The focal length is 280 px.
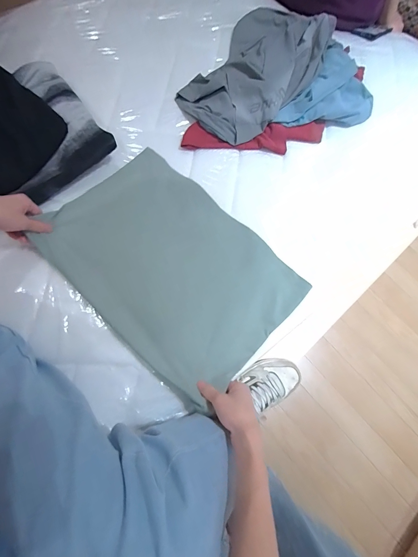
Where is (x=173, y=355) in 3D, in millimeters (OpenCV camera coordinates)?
(-62, 134, 482)

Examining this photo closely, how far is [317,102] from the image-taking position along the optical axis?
64.9 cm

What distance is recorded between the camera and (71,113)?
53.2 cm

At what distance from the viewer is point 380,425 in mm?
971

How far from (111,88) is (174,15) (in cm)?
31.1

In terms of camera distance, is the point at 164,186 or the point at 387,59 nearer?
the point at 164,186

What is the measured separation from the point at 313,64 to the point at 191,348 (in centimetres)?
70.9

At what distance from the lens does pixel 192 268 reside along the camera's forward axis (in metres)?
0.54

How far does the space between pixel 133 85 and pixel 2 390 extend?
2.285 feet

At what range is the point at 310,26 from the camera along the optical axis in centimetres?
70.1

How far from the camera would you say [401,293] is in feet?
3.45

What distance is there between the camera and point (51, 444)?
10.69 inches

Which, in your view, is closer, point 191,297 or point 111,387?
point 111,387

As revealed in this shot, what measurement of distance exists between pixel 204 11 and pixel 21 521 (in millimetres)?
1091

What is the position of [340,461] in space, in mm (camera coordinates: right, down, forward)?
(447, 623, 940)

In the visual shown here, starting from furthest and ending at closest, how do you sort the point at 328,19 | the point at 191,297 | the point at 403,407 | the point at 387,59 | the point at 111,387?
the point at 403,407 > the point at 387,59 > the point at 328,19 > the point at 191,297 > the point at 111,387

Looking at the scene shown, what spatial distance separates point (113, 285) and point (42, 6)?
0.80 m

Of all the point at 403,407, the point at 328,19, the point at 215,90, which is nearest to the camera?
the point at 215,90

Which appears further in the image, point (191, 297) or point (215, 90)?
point (215, 90)

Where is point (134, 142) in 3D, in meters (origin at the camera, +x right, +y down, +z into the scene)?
(-0.166, -0.304, 0.618)

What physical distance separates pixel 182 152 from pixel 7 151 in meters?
0.34

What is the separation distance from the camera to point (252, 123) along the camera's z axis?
0.63m

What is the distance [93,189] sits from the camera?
555 mm
